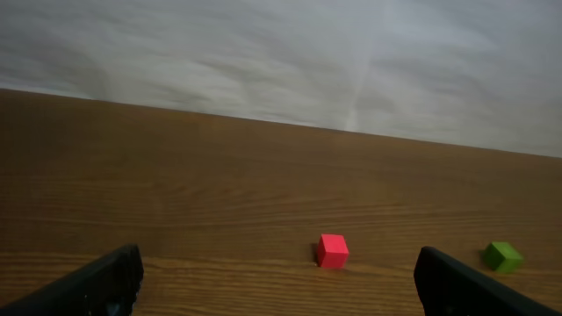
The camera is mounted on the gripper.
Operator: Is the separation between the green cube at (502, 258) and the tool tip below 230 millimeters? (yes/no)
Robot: No.
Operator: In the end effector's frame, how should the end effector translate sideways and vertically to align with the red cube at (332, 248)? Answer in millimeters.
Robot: Right by 57 millimeters / down by 149 millimeters.
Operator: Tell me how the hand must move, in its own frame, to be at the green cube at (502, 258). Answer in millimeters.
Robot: Right by 275 millimeters / down by 190 millimeters / forward by 194 millimeters.
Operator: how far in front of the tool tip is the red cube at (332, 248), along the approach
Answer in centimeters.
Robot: 16.3 centimeters.
